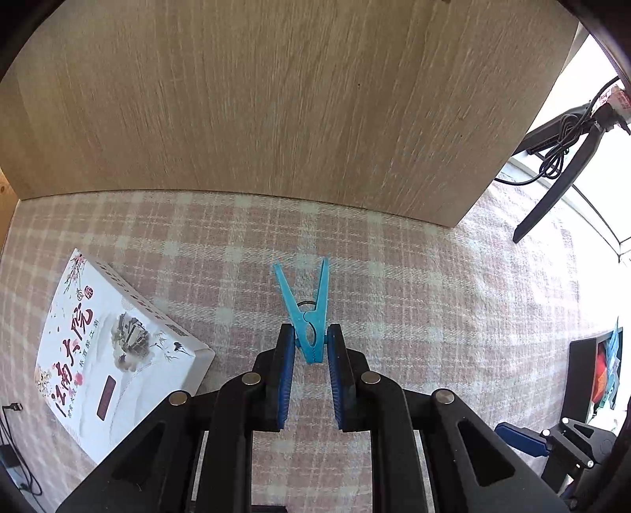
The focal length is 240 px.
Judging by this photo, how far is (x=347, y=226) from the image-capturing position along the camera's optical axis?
133mm

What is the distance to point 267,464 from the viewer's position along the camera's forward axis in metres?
0.092

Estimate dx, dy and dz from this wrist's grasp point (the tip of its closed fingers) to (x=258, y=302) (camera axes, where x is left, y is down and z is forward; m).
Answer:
(0.026, -0.018, -0.015)

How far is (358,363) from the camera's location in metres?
0.085

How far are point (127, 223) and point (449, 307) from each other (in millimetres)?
202

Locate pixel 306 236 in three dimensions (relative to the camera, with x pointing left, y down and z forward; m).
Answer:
(0.003, -0.017, 0.128)

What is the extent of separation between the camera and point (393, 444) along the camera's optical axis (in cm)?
4.5

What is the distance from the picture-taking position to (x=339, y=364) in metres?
0.083

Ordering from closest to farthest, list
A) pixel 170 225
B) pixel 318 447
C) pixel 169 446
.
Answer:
pixel 169 446 → pixel 318 447 → pixel 170 225

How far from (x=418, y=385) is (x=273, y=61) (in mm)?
190

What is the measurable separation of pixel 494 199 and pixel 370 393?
197 mm

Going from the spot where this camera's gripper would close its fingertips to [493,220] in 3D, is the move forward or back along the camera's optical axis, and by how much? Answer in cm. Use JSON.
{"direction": "forward", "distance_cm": 2.4}

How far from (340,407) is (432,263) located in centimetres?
10.4

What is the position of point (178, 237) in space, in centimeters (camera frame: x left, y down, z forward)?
(7.3, -1.7, 11.8)

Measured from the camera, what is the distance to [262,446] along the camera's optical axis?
0.310 feet

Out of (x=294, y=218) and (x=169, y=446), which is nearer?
(x=169, y=446)

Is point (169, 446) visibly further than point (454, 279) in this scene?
No

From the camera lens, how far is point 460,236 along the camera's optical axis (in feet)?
0.470

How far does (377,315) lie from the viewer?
0.397ft

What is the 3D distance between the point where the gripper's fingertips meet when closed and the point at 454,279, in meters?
0.093

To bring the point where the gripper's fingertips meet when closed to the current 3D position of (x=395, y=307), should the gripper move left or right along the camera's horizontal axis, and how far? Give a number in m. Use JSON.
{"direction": "right", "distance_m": 0.045}

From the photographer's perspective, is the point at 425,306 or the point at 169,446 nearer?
the point at 169,446

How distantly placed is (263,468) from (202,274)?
0.106 meters

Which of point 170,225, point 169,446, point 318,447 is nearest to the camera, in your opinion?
point 169,446

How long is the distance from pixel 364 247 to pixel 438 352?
0.244ft

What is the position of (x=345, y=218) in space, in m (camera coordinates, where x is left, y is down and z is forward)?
(-0.019, -0.028, 0.134)

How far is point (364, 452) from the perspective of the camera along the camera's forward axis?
0.099m
